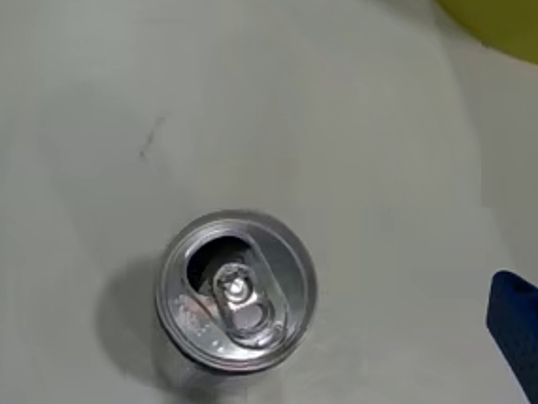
Input: 8 cm of clearance, enough for the can at pixel (218, 299)? Reply YES or NO.
Output: YES.
Input: What's the distance from my viewpoint to the can at pixel (218, 299) (centimetres)?
Output: 23.4 cm.
